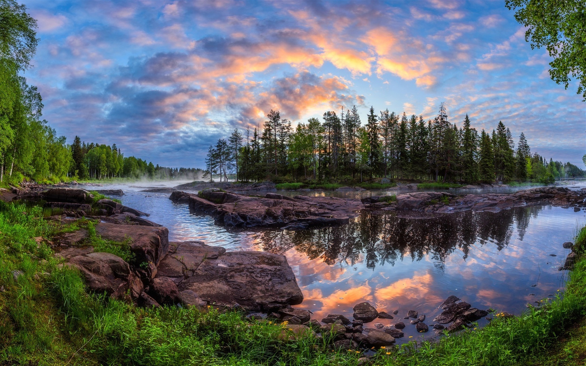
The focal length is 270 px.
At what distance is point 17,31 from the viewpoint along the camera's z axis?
20344mm

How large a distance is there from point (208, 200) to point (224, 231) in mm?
12218

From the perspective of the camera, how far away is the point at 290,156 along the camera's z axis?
69750 millimetres

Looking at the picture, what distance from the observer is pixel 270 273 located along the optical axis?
865cm

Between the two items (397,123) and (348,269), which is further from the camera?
(397,123)

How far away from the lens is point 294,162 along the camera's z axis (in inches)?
2707

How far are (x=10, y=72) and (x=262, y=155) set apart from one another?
55824mm

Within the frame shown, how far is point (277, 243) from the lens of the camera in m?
13.5

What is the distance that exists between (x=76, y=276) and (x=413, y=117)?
82611 millimetres

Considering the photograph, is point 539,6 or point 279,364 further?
point 539,6

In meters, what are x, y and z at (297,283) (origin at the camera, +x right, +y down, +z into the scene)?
(0.15, 3.19, 8.45)

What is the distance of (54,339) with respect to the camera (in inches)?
132

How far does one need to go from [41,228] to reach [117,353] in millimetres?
6495

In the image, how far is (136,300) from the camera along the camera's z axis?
575 cm

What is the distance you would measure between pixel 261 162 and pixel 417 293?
64.6m

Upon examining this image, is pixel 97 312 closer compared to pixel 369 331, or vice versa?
pixel 97 312

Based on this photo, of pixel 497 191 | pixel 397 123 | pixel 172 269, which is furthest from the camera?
pixel 397 123

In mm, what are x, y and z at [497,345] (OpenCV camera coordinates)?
(3073, 2436, 3998)

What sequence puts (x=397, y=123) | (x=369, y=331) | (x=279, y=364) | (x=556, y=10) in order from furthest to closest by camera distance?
(x=397, y=123), (x=556, y=10), (x=369, y=331), (x=279, y=364)

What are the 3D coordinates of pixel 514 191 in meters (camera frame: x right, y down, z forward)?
(39.84, 1.51, 47.97)

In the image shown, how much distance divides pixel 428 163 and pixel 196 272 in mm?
70290

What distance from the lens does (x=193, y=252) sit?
10414 mm

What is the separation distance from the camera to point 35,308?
3.72 metres
